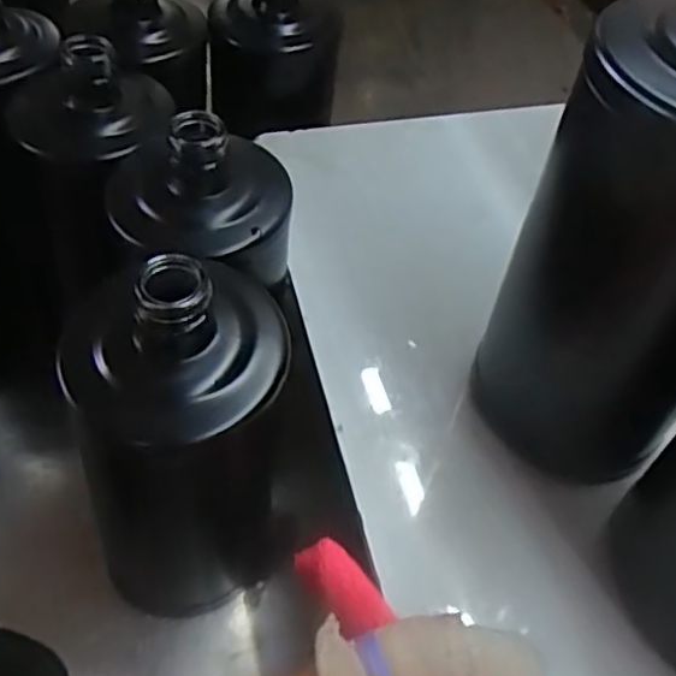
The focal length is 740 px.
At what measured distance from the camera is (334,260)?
37.5 cm

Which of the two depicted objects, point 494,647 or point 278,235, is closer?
point 494,647

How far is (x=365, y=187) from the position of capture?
40.0 cm

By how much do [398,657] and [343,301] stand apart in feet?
0.573

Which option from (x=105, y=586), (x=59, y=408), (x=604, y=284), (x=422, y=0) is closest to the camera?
(x=604, y=284)

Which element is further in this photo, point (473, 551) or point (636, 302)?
point (473, 551)

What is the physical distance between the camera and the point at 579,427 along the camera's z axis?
11.46 inches

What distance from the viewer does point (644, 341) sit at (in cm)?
25.2

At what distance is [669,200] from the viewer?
21.2 centimetres

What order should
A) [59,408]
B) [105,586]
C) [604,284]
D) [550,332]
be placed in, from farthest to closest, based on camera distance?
[59,408]
[105,586]
[550,332]
[604,284]

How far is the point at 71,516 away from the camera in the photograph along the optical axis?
394 millimetres

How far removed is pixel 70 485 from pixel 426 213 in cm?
23.7

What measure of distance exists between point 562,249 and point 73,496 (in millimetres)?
283

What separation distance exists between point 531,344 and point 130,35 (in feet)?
0.850

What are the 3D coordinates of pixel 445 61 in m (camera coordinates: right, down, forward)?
(0.104, -0.267, 0.680)

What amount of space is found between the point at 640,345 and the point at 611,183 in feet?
0.206

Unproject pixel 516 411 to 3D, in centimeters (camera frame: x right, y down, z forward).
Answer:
(7.2, 2.8, 30.8)

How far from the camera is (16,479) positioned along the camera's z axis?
1.333ft

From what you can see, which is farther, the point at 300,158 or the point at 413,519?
the point at 300,158

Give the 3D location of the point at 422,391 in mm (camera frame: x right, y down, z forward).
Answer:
(37, 21, 332)

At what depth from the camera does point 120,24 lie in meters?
0.369

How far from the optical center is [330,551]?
0.290 metres

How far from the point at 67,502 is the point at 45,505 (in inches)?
0.45
